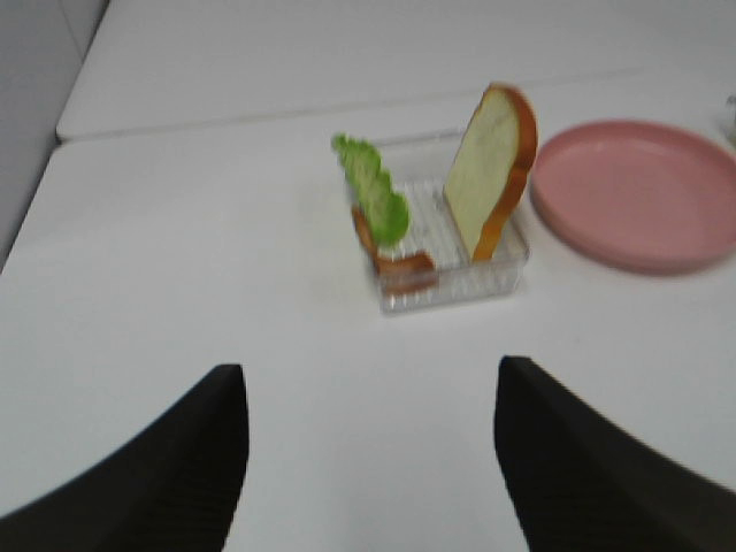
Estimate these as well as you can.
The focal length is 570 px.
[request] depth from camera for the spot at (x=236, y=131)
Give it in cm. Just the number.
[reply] 70.6
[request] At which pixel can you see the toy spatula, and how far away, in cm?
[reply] not found
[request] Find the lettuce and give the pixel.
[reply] (x=377, y=196)
